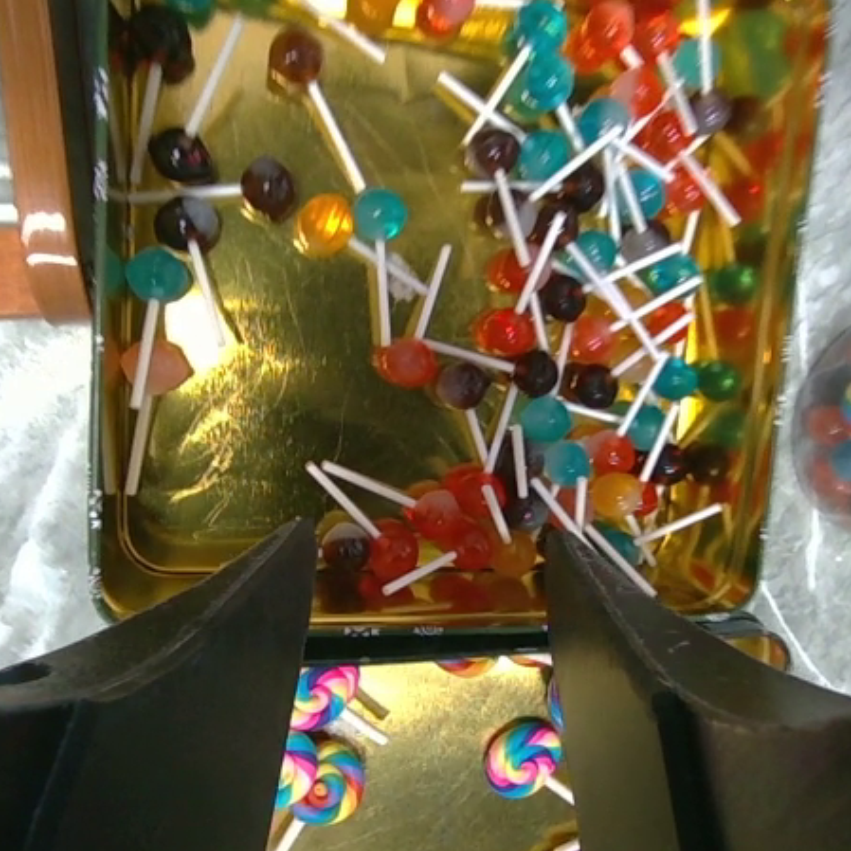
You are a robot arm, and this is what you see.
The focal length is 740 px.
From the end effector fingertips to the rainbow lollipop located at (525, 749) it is 4.8 in.
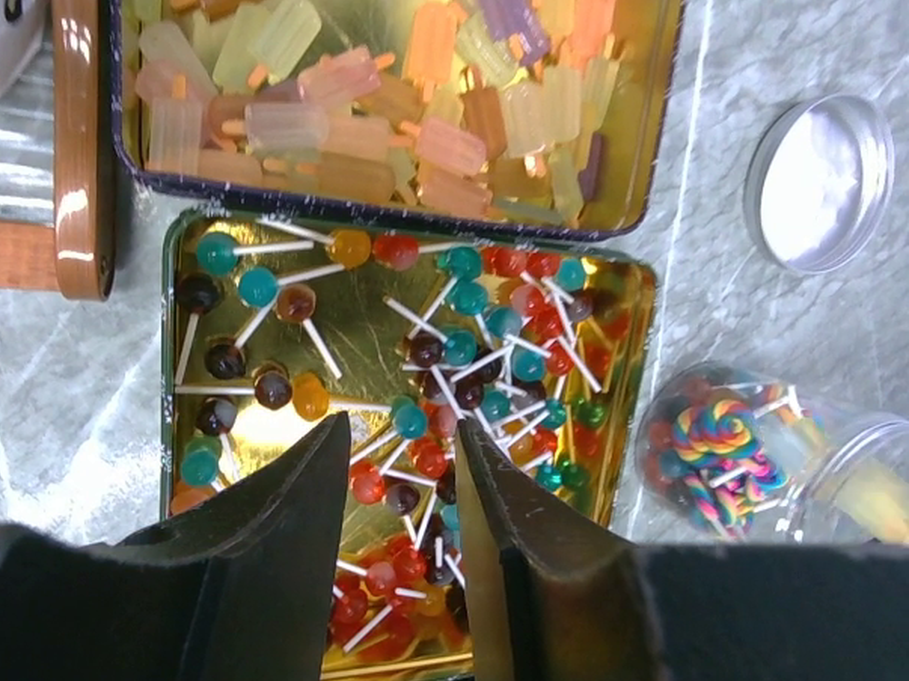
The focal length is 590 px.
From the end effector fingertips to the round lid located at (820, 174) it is 11.0 in.
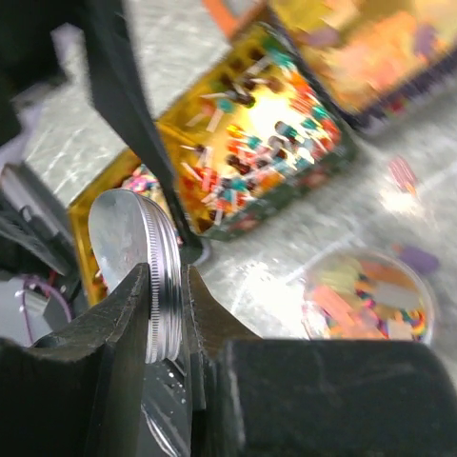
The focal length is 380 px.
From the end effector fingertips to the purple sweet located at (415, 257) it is 10.2 in.
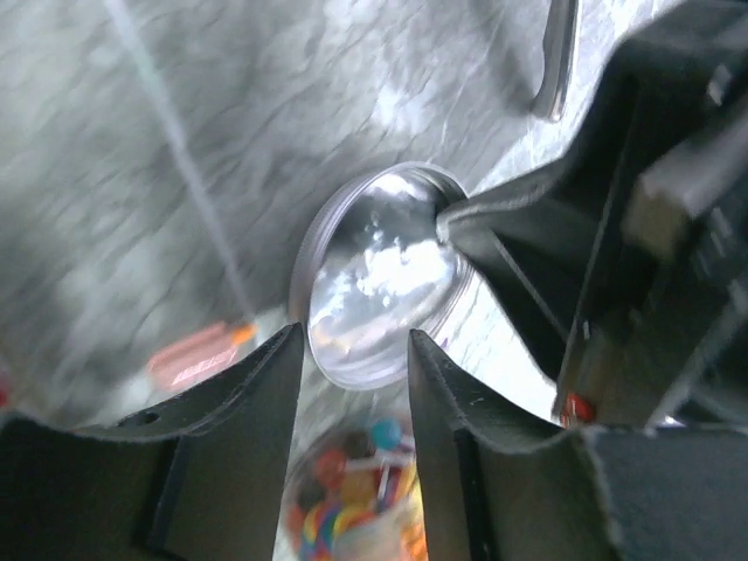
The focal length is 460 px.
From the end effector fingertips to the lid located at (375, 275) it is 1.4 in.
